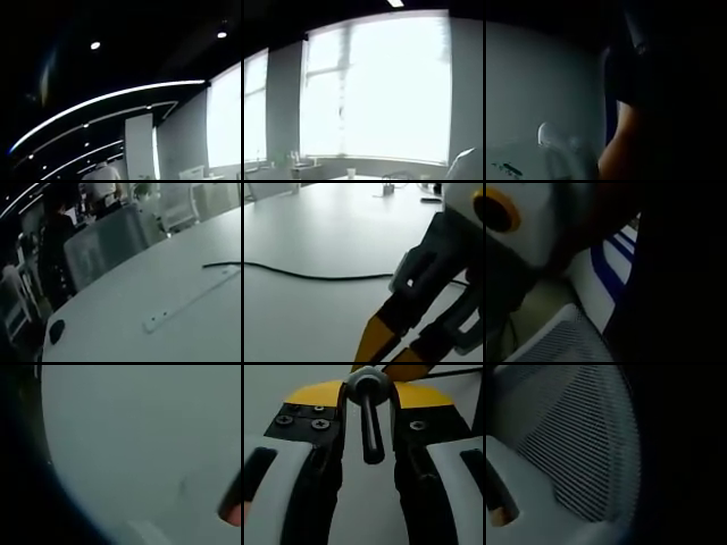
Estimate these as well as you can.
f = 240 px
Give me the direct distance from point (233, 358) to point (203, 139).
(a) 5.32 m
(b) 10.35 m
a
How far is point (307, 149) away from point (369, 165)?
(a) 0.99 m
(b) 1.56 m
a
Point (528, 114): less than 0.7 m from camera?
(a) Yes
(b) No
b
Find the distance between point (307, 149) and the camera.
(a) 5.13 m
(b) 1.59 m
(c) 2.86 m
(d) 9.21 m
c
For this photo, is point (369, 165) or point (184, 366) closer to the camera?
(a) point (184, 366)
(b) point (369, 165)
a
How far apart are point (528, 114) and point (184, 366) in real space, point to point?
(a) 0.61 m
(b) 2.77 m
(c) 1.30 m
b
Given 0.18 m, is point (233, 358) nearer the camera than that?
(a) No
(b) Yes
a
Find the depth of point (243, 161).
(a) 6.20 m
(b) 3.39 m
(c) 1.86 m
b
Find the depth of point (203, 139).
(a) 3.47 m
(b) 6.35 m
a
